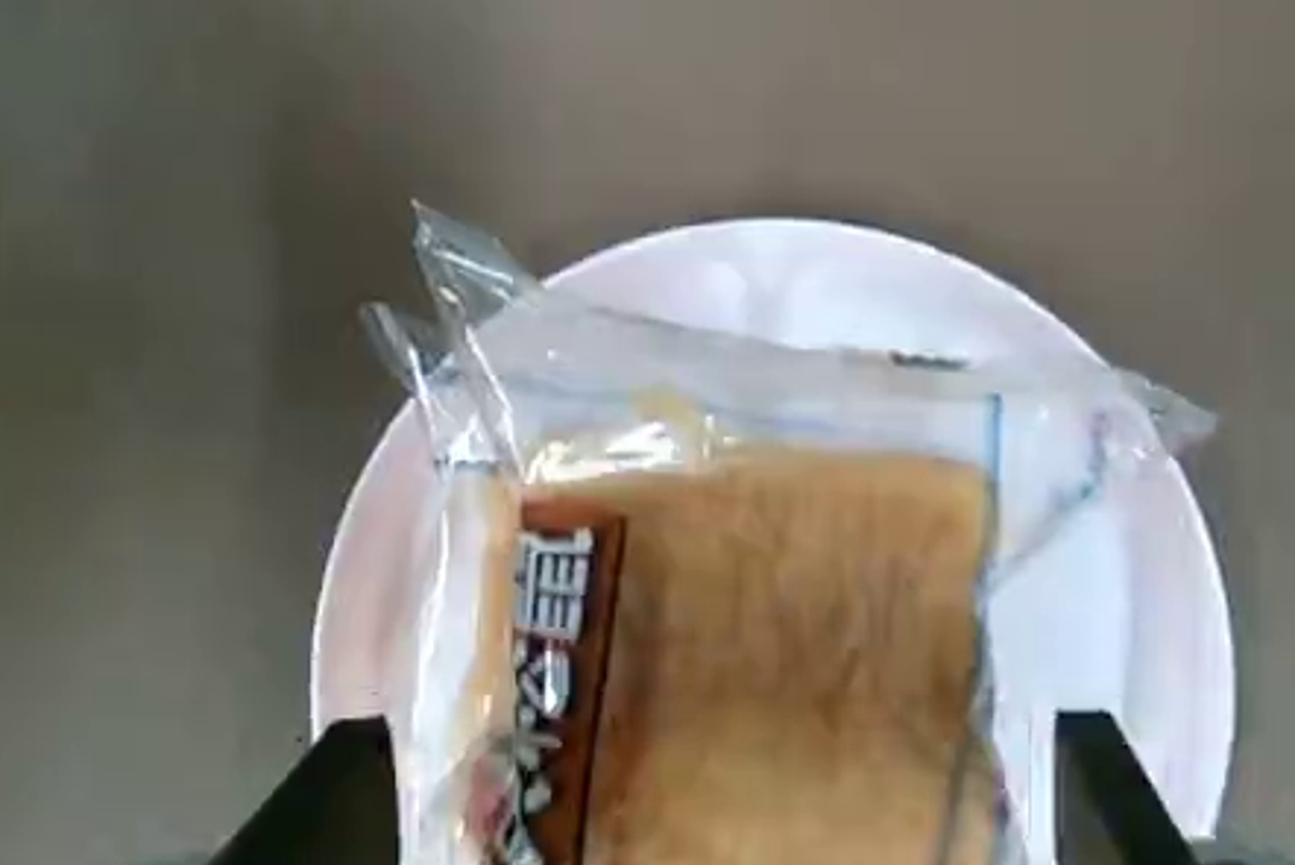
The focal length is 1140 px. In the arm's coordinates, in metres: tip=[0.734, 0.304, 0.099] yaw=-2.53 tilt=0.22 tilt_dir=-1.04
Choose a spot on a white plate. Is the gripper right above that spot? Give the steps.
White plate: at (798, 282)
Where the gripper would land: (739, 695)
Offset right in the picture ≈ 0.010 m
Offset up in the picture ≈ 0.071 m
Picture right, in the arm's axes = (cos(yaw), sin(yaw)) = (cos(-2.53), sin(-2.53)) = (-0.819, -0.574)
Picture up, in the arm's axes = (-sin(yaw), cos(yaw)) = (0.574, -0.819)
Move = offset right × picture right + offset up × picture up = 0.010 × (-0.819, -0.574) + 0.071 × (0.574, -0.819) = (0.033, -0.064) m
New position = tip + move = (0.734, 0.304) + (0.033, -0.064) = (0.767, 0.240) m
Distance to move = √(0.033² + (-0.064)²) = 0.072 m
Lined up (within 0.02 m)? 0.072 ≥ 0.02, so no
